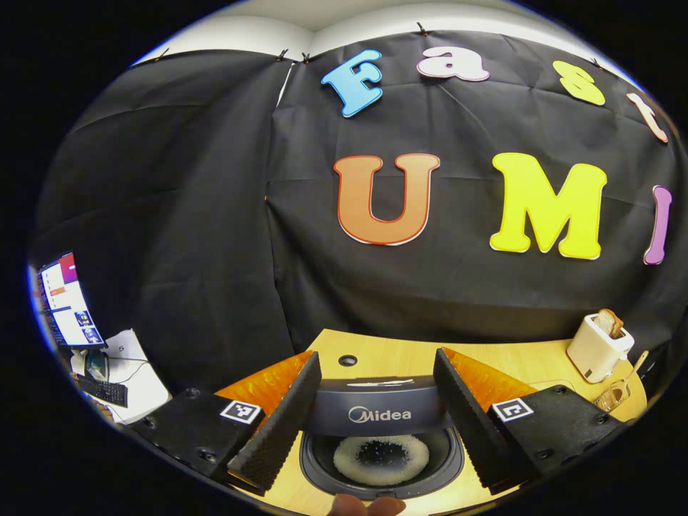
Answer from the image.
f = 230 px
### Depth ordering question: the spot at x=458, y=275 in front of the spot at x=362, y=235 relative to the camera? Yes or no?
Yes.

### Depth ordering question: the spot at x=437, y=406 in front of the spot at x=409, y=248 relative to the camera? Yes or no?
Yes.

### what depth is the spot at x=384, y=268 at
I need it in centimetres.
The camera sees the spot at x=384, y=268 at a depth of 62.5cm.

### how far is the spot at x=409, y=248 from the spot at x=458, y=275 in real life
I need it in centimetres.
A straight line from the spot at x=458, y=275 to the spot at x=409, y=248 would be 15.5cm long.

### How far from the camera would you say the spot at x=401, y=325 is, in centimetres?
In camera coordinates, the spot at x=401, y=325 has a depth of 66.0cm.

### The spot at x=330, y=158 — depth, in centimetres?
The spot at x=330, y=158 sits 69.7cm from the camera.

